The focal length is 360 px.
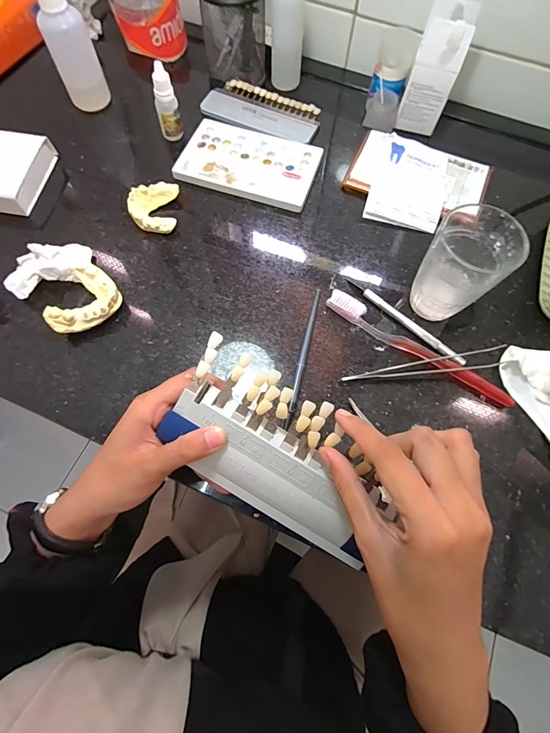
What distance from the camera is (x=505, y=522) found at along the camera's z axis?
28.7 cm

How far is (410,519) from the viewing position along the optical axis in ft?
0.571

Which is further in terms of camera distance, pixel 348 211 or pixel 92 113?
pixel 92 113

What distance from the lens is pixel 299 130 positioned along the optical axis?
0.441 metres

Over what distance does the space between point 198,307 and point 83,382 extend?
12.6cm

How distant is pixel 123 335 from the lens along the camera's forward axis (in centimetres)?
33.9

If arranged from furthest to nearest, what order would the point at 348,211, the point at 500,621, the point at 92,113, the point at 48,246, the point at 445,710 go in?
the point at 92,113 → the point at 348,211 → the point at 48,246 → the point at 500,621 → the point at 445,710

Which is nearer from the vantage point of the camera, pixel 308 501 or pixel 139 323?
pixel 308 501

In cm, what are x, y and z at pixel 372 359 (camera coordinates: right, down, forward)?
(9.2, -0.7, 33.8)

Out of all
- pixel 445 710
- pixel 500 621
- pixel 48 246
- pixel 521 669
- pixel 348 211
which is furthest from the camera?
pixel 521 669

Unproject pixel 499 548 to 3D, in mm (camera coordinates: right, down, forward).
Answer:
(176, 143, 280)

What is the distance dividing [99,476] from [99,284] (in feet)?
0.624

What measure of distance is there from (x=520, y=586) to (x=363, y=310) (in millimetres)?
256

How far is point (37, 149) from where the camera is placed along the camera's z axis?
1.270 feet

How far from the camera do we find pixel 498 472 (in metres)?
0.302

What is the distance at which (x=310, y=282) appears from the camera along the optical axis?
0.367 metres

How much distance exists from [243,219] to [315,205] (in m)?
0.085

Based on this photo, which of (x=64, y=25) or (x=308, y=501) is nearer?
(x=308, y=501)

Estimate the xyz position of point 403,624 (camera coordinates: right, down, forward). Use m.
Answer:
(0.067, 0.135, 0.185)

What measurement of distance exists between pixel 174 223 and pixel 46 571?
329 millimetres

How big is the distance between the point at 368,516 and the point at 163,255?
315mm

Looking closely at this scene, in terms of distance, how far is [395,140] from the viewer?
401 mm

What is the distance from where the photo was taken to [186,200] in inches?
15.91
